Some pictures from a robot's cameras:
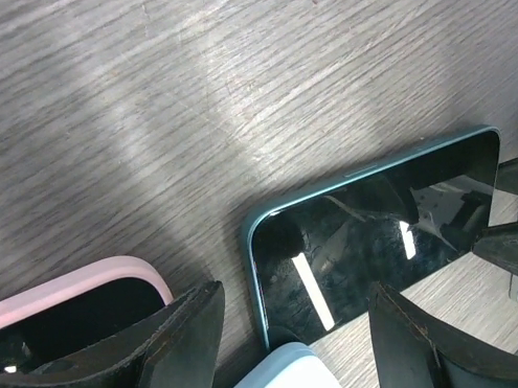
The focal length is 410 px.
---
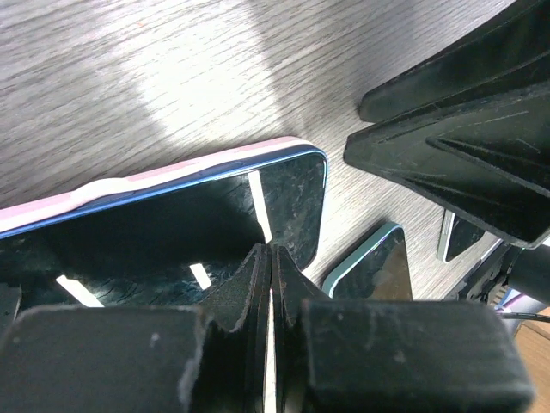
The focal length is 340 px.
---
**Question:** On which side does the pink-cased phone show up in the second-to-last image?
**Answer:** left

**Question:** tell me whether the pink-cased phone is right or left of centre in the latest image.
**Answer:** left

